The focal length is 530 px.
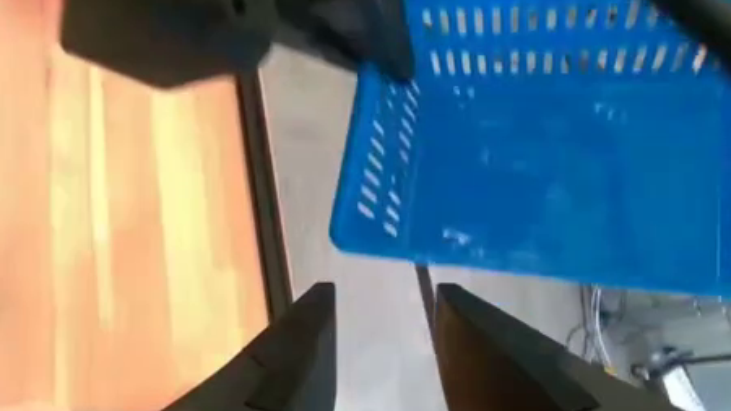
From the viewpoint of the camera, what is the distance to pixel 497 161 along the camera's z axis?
10.84 inches

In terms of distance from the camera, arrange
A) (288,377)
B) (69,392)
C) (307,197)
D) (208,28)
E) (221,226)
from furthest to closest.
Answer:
(307,197), (221,226), (69,392), (208,28), (288,377)

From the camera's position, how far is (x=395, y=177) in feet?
0.87

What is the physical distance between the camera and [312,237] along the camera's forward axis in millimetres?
1620

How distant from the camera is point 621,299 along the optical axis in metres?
2.87

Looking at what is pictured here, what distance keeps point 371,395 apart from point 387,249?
4.820 ft

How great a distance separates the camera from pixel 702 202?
0.792 ft

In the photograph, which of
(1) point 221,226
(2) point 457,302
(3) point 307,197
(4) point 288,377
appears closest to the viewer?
(4) point 288,377

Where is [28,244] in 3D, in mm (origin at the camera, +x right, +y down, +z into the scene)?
(-263, 30, 394)

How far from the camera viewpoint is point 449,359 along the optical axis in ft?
0.31

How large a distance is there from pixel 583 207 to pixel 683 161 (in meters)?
0.05

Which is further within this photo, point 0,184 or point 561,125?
point 0,184

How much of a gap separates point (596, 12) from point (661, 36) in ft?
0.11

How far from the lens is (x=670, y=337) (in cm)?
274.1

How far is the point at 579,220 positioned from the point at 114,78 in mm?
428

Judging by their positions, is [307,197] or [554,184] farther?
[307,197]

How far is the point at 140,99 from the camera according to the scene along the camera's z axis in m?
0.50

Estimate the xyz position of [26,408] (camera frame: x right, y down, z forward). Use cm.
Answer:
(-24.5, 14.7, 35.9)

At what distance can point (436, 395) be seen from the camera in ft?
5.83

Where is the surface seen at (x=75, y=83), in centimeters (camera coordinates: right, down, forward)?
(-25.9, -10.9, 46.0)

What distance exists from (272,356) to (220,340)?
1.432 ft

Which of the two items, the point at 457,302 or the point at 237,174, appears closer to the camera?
the point at 457,302

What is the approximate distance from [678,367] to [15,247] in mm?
3006
